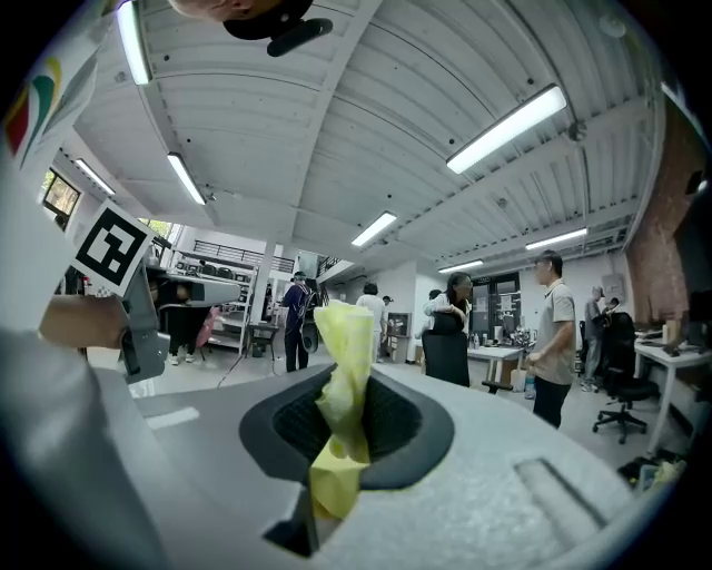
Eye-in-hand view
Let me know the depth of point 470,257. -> approx. 3.62 metres
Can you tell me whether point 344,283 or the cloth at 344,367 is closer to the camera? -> the cloth at 344,367
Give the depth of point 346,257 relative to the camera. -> approx. 4.48 metres
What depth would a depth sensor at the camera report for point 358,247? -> approx. 4.29 metres
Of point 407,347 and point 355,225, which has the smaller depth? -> point 355,225
